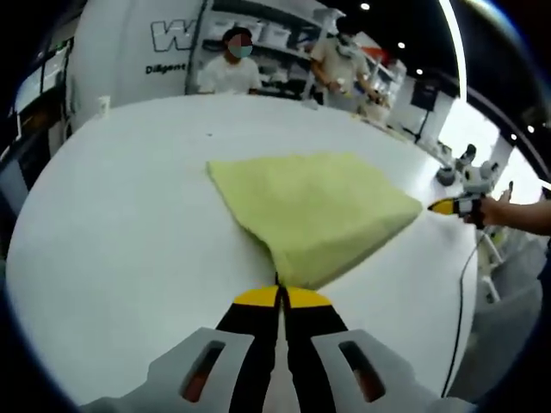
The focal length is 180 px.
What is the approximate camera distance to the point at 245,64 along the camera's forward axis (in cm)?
110.6

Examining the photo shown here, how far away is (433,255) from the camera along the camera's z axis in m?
0.226

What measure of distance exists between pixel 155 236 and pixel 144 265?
1.39 inches

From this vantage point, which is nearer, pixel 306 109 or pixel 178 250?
pixel 178 250

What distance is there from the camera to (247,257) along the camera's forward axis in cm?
16.5

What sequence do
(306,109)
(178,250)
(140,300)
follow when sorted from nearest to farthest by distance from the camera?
(140,300) < (178,250) < (306,109)

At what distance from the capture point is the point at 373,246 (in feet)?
0.685

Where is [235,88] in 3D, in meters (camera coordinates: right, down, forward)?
(-0.355, -0.957, 1.208)

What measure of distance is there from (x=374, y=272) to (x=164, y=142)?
413 mm

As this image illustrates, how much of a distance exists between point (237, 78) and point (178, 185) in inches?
54.29

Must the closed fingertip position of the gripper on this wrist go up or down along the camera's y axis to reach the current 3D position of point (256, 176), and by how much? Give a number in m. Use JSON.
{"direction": "up", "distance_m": 0.093}

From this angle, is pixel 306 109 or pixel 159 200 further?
pixel 306 109

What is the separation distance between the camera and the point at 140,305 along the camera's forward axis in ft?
0.331

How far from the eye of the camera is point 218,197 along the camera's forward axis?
217mm

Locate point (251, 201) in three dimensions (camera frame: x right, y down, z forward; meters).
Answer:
(-0.032, -0.007, 0.208)

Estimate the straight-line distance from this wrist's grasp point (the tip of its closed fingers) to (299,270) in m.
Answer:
0.039

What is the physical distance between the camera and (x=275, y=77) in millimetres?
2069

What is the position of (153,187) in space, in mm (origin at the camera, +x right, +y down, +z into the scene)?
(-169, -27, 202)

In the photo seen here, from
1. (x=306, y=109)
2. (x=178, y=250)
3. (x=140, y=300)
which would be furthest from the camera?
(x=306, y=109)

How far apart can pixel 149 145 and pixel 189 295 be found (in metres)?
0.310

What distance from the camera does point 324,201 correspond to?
0.798ft

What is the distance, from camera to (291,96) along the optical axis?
211.8cm

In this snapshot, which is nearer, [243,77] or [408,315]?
[408,315]

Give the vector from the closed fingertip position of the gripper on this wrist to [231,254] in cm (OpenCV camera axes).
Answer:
(-4.3, -0.7, 4.0)

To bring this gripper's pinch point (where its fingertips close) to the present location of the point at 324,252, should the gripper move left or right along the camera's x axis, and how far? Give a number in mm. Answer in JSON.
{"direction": "right", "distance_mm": 48}

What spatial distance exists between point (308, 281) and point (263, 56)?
288.8 centimetres

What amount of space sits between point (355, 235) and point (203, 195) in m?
0.195
